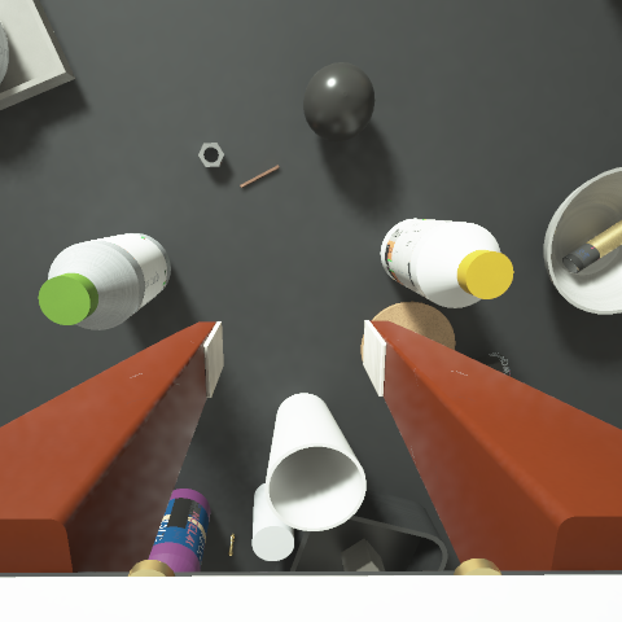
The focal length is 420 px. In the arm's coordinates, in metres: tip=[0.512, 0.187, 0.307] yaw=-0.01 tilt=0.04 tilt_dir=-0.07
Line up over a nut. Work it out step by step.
Nut: pixel (204, 153)
Going straight down, the gripper lands at: (276, 261)
Gap right in the image ≈ -0.061 m
Gap up in the image ≈ 0.095 m
Image right, in the arm's axes = (cos(yaw), sin(yaw)) = (cos(-0.01), sin(-0.01)) = (1.000, -0.010)
Image up, in the arm's axes = (-sin(yaw), cos(yaw)) = (0.010, 1.000)
Move = gap right × image right + gap up × image up = -0.061 × (1.000, -0.010) + 0.095 × (0.010, 1.000) = (-0.060, 0.096) m
New position = tip + move = (0.512, 0.187) + (-0.060, 0.096) = (0.452, 0.283) m
Length of the move = √((-0.060)² + 0.096²) = 0.113 m
Lined up already (within 0.02 m)? 0.113 ≥ 0.02, so no
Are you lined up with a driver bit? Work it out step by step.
Driver bit: pixel (259, 176)
Going straight down, the gripper lands at: (276, 261)
Gap right in the image ≈ -0.014 m
Gap up in the image ≈ 0.076 m
Image right, in the arm's axes = (cos(yaw), sin(yaw)) = (cos(-0.01), sin(-0.01)) = (1.000, -0.010)
Image up, in the arm's axes = (-sin(yaw), cos(yaw)) = (0.010, 1.000)
Move = gap right × image right + gap up × image up = -0.014 × (1.000, -0.010) + 0.076 × (0.010, 1.000) = (-0.013, 0.076) m
New position = tip + move = (0.512, 0.187) + (-0.013, 0.076) = (0.499, 0.263) m
Length of the move = √((-0.013)² + 0.076²) = 0.077 m
Lined up (within 0.02 m)? 0.077 ≥ 0.02, so no
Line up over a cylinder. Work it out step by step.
Cylinder: pixel (270, 530)
Going straight down, the gripper lands at: (276, 261)
Gap right in the image ≈ -0.011 m
Gap up in the image ≈ -0.240 m
Image right, in the arm's axes = (cos(yaw), sin(yaw)) = (cos(-0.01), sin(-0.01)) = (1.000, -0.010)
Image up, in the arm's axes = (-sin(yaw), cos(yaw)) = (0.010, 1.000)
Move = gap right × image right + gap up × image up = -0.011 × (1.000, -0.010) + (-0.240) × (0.010, 1.000) = (-0.013, -0.240) m
New position = tip + move = (0.512, 0.187) + (-0.013, -0.240) = (0.499, -0.053) m
Length of the move = √((-0.013)² + (-0.240)²) = 0.240 m
Lined up already (within 0.02 m)? 0.240 ≥ 0.02, so no
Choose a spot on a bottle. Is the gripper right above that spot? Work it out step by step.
Bottle: pixel (446, 261)
Going straight down, the gripper lands at: (276, 261)
Gap right in the image ≈ 0.111 m
Gap up in the image ≈ 0.014 m
Image right, in the arm's axes = (cos(yaw), sin(yaw)) = (cos(-0.01), sin(-0.01)) = (1.000, -0.010)
Image up, in the arm's axes = (-sin(yaw), cos(yaw)) = (0.010, 1.000)
Move = gap right × image right + gap up × image up = 0.111 × (1.000, -0.010) + 0.014 × (0.010, 1.000) = (0.111, 0.013) m
New position = tip + move = (0.512, 0.187) + (0.111, 0.013) = (0.623, 0.200) m
Length of the move = √(0.111² + 0.013²) = 0.112 m
Lined up (within 0.02 m)? 0.112 ≥ 0.02, so no
